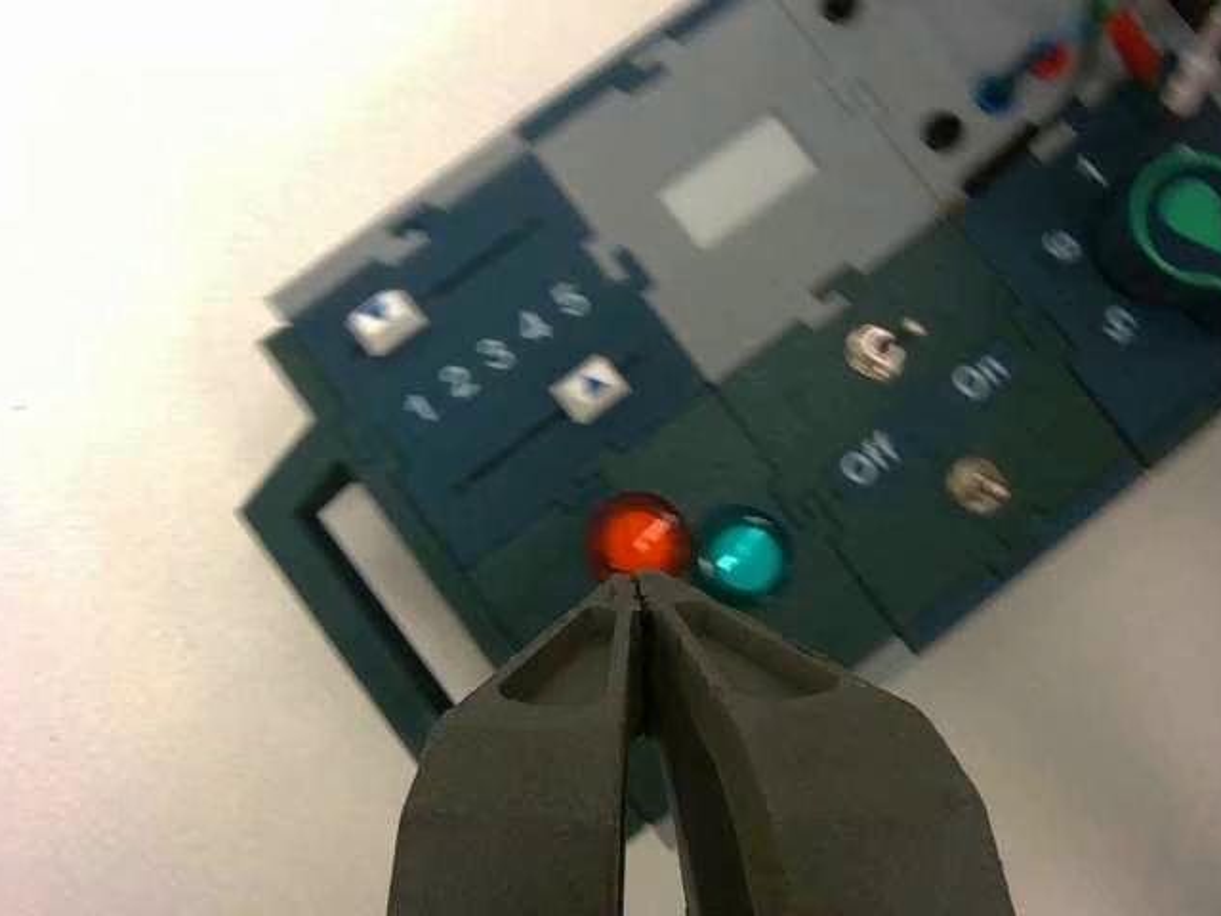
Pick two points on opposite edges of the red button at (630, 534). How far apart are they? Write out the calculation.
Real span ~ 3.1 cm
Edges: (589, 537), (688, 532)
Span in the image = sqrt((688 - 589)**2 + (537 - 532)**2) = 99 px
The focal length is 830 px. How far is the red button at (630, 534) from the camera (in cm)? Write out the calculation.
Depth = focal length * real span / span in the image = 830 * 3.1 / 99 = 26.0 cm
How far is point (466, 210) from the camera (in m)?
0.274
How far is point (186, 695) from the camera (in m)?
0.304
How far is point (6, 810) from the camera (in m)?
0.300
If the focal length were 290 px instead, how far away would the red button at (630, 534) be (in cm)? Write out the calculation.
Depth = focal length * real span / span in the image = 290 * 3.1 / 99 = 9.1 cm
